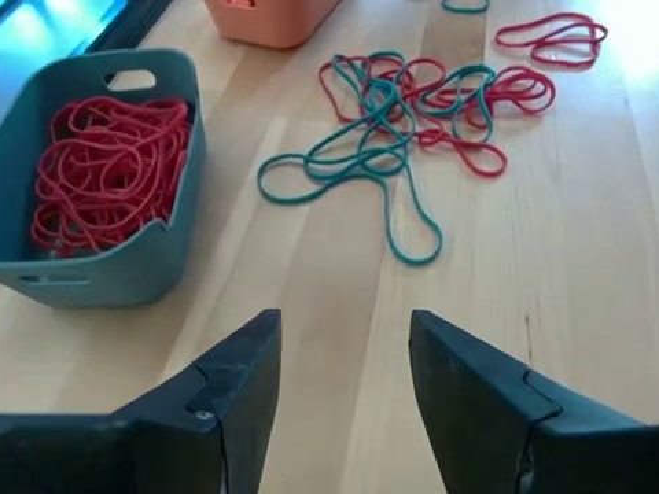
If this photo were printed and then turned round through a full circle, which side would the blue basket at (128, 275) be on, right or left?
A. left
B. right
A
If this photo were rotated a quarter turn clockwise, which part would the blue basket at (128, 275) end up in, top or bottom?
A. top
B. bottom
A
